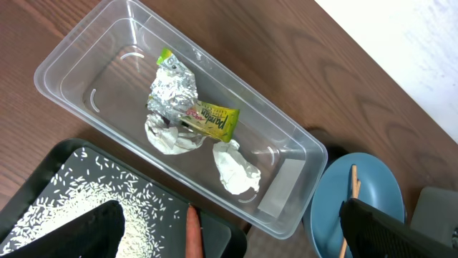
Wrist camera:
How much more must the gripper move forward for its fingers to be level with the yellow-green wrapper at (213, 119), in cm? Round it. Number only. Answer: 22
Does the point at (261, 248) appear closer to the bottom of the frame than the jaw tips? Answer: yes
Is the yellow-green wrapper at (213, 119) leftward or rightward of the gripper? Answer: left
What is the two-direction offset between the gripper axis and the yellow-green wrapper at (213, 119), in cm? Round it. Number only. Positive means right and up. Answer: -2, -6
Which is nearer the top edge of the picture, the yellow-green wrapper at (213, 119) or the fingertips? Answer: the yellow-green wrapper at (213, 119)
